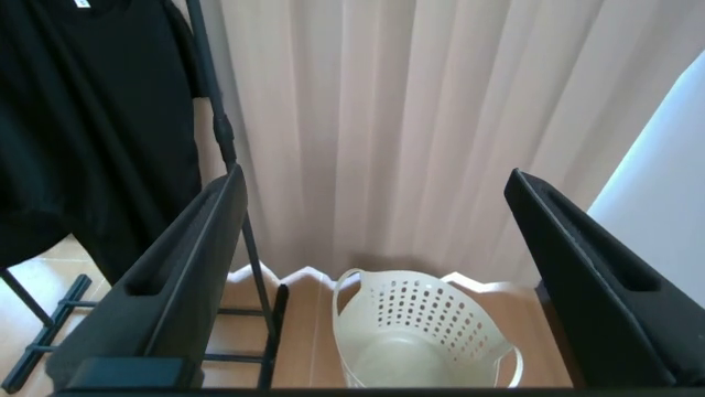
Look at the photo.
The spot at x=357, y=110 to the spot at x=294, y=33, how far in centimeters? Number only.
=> 22.4
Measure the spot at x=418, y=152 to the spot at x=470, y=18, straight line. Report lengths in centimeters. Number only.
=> 34.2
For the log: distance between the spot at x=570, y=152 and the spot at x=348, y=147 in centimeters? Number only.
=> 59.0
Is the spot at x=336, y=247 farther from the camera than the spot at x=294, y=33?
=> yes
